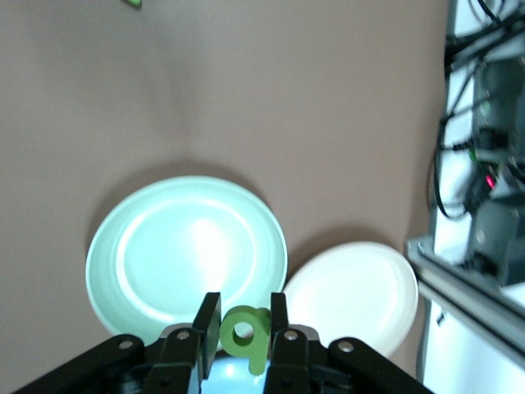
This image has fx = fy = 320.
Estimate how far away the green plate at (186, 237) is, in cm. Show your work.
Physical size ≈ 19.1 cm
Opposite edges: (86, 283), (278, 224)
Size in pixels = sqrt((278 - 86)^2 + (283 - 224)^2) = 201 px
Depth = focal length * physical size / size in pixels = 320 * 19.1 / 201 = 30.4 cm
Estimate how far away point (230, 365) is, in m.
0.39
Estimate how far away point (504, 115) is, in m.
0.35
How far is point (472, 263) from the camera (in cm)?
44.0
